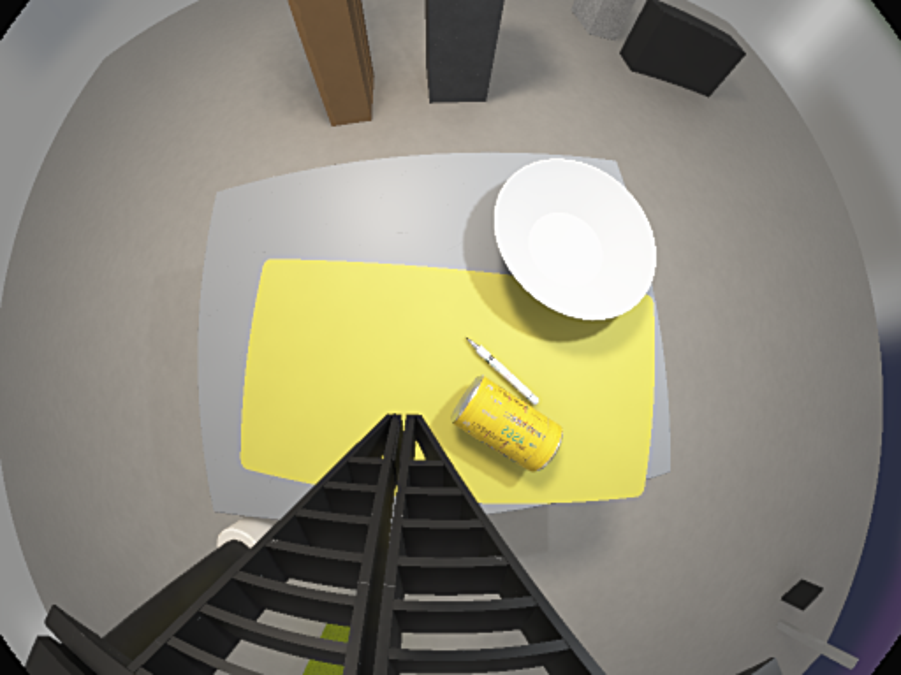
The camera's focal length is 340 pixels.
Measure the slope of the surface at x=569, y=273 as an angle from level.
0°.

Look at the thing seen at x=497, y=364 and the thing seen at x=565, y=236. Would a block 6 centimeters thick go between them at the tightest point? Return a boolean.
True

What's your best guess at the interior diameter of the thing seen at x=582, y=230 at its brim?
23 centimeters.

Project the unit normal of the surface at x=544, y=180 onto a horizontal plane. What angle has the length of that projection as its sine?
46°.

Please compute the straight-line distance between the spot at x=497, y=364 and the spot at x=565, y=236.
21 centimeters.

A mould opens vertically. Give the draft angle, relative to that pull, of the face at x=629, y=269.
45°.

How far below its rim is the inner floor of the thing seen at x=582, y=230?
6 centimeters.

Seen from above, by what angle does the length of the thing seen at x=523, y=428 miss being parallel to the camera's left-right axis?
33°.

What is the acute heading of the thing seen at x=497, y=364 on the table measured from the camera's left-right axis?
43°.

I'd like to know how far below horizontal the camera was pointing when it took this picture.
81°.

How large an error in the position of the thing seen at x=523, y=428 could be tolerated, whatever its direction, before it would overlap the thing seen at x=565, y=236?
11 centimeters.

